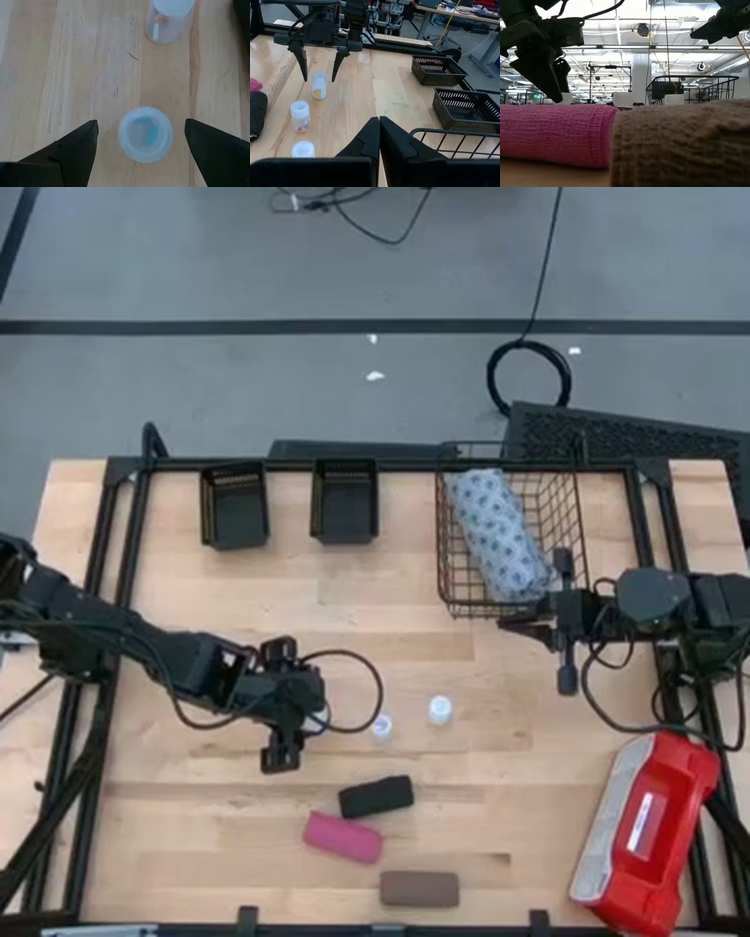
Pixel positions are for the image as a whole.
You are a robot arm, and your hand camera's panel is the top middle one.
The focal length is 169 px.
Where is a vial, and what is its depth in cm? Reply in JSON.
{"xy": [318, 85], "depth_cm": 38.3}
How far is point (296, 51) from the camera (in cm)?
34.6
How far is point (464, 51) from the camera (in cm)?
302.4
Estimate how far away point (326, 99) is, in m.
0.415
